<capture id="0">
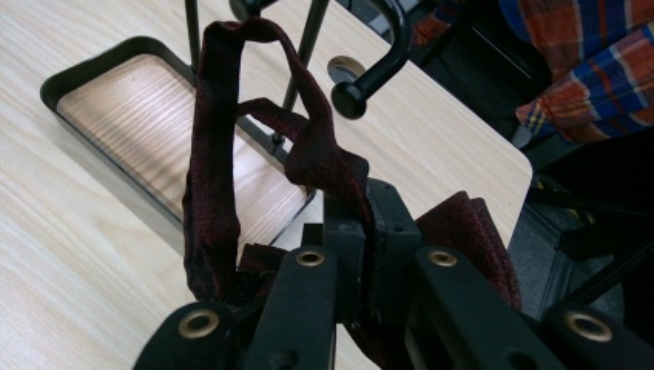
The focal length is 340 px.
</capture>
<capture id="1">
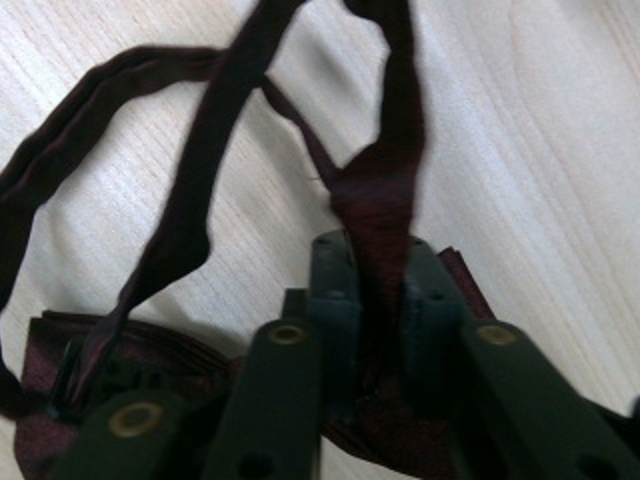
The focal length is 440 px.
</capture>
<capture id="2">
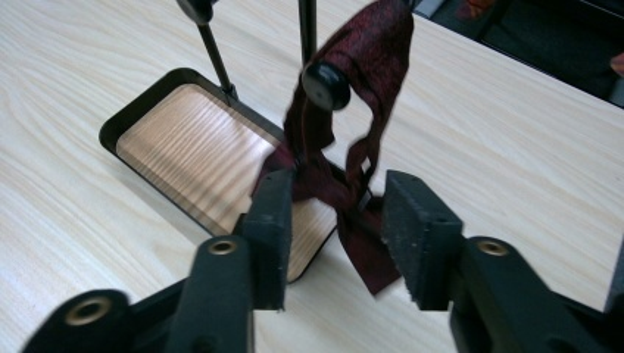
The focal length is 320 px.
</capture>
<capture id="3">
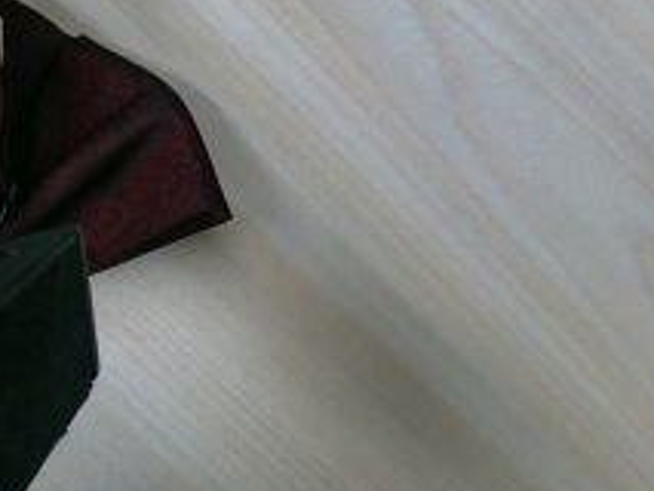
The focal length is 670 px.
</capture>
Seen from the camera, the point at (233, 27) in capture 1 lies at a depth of 10.5 centimeters.
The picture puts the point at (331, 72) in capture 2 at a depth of 7.5 centimeters.
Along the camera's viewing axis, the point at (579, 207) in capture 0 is 120.5 centimeters out.
